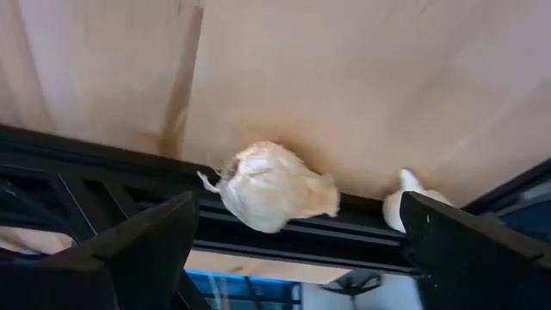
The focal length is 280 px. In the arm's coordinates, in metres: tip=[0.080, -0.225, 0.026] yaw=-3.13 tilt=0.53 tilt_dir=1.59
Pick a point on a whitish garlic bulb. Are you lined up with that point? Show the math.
Whitish garlic bulb: at (274, 187)
Where the gripper would land: (297, 134)
Offset right in the picture ≈ -0.012 m
Offset up in the picture ≈ -0.008 m
Picture right, in the arm's axes = (cos(yaw), sin(yaw)) = (cos(-3.13), sin(-3.13)) = (-1.000, -0.012)
Picture up, in the arm's axes = (-sin(yaw), cos(yaw)) = (0.012, -1.000)
Move = offset right × picture right + offset up × picture up = -0.012 × (-1.000, -0.012) + (-0.008) × (0.012, -1.000) = (0.012, 0.008) m
Goal = tip + move = (0.080, -0.225) + (0.012, 0.008) = (0.092, -0.217) m
Distance to move = √(0.012² + 0.008²) = 0.014 m
Lined up (within 0.02 m)? 0.014 < 0.02, so yes
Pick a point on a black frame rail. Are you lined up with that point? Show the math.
Black frame rail: at (103, 164)
Where the gripper would land: (297, 134)
Offset right in the picture ≈ -0.096 m
Offset up in the picture ≈ -0.010 m
Picture right, in the arm's axes = (cos(yaw), sin(yaw)) = (cos(-3.13), sin(-3.13)) = (-1.000, -0.012)
Picture up, in the arm's axes = (-sin(yaw), cos(yaw)) = (0.012, -1.000)
Move = offset right × picture right + offset up × picture up = -0.096 × (-1.000, -0.012) + (-0.010) × (0.012, -1.000) = (0.096, 0.011) m
Goal = tip + move = (0.080, -0.225) + (0.096, 0.011) = (0.176, -0.214) m
Distance to move = √(0.096² + 0.011²) = 0.097 m
Lined up (within 0.02 m)? 0.097 ≥ 0.02, so no
